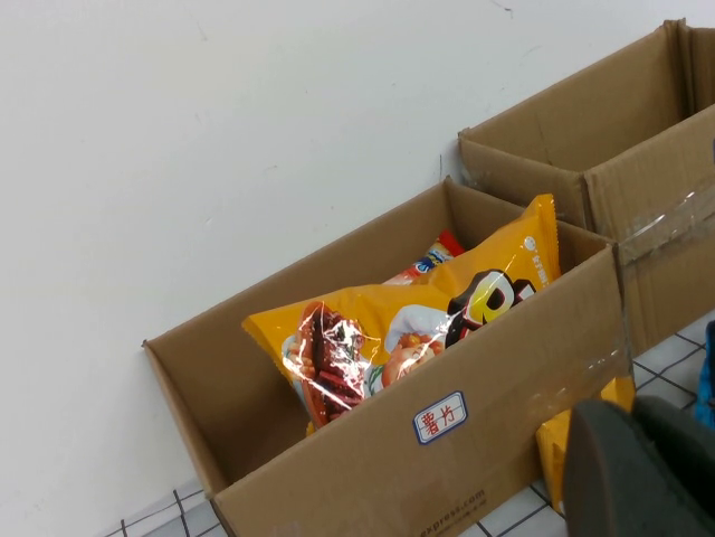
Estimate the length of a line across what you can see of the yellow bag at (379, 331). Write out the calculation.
Actual size ≈ 21.5 cm
Edges: (283, 372), (557, 258)
Size in the image = √((557 - 283)² + (372 - 258)²) = 297 px
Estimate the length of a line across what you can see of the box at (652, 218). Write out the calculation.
Actual size ≈ 25.4 cm
Edges: (575, 74), (703, 313)
Size in the image = √((703 - 575)² + (313 - 74)²) = 271 px
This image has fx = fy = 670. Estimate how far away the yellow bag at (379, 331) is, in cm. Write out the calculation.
Distance from the camera = focal length · actual size / size in the image = 670 · 21.5 / 297 = 48.5 cm
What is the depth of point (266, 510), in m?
0.39
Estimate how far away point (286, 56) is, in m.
0.54
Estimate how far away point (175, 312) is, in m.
0.57
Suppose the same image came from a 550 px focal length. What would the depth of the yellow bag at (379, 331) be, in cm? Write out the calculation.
Distance from the camera = focal length · actual size / size in the image = 550 · 21.5 / 297 = 39.8 cm
